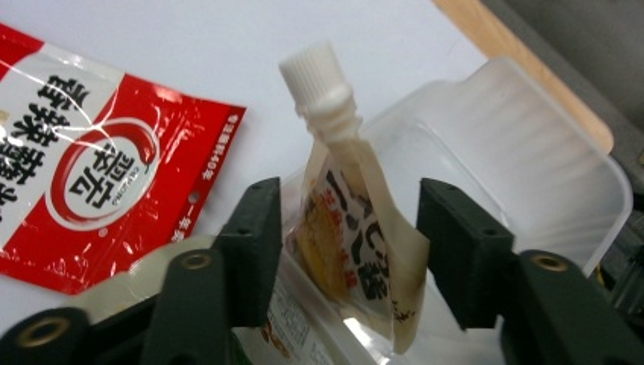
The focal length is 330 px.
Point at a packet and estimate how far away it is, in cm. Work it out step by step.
Position in the image: (114, 143)
Edge pixels: (47, 287), (121, 71)
Span in the image = √((121 - 47)² + (287 - 71)²) = 228 px
Real span ≈ 15.9 cm
Distance from the camera = focal length · real span / span in the image = 330 · 15.9 / 228 = 23.0 cm
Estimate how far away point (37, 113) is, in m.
0.22
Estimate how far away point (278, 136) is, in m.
0.26
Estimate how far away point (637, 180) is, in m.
1.16
